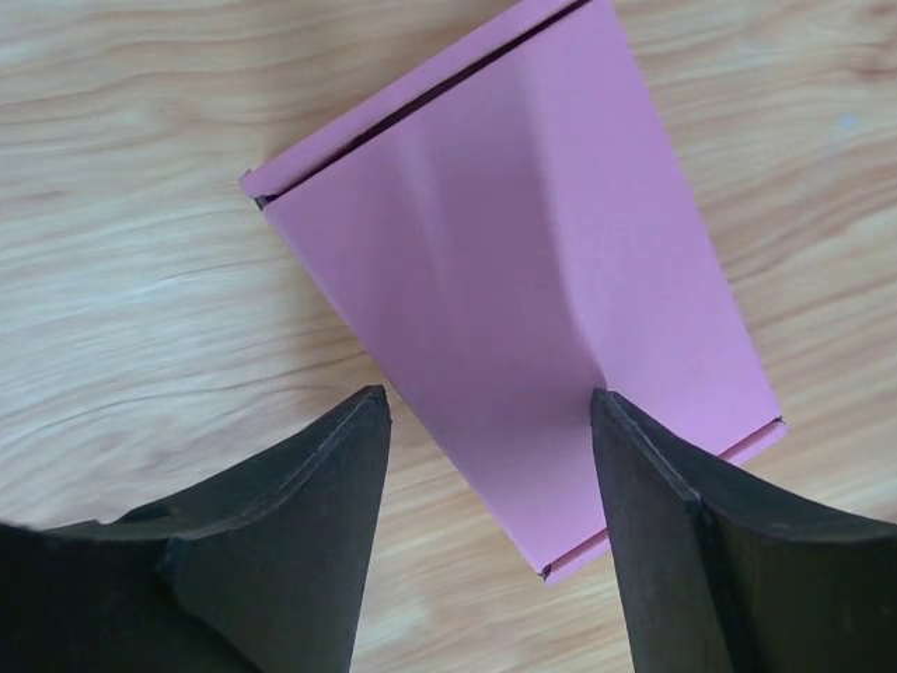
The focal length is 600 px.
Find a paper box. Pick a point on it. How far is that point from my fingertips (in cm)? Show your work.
Where the fingertips would meet: at (473, 406), depth ≈ 14.9 cm
Paper box: at (526, 253), depth ≈ 13.2 cm
Forward = object depth − fingertip depth = 13.2 − 14.9 = -1.7 cm
Right of the fingertips ≈ 1.2 cm
Down from the fingertips ≈ -3.6 cm
Total distance = √(forward² + right² + down²) = √((-1.7)² + 1.2² + (-3.6)²) = 4.2 cm
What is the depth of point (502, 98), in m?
0.120
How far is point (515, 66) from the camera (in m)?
0.119
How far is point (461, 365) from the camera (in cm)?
13.7
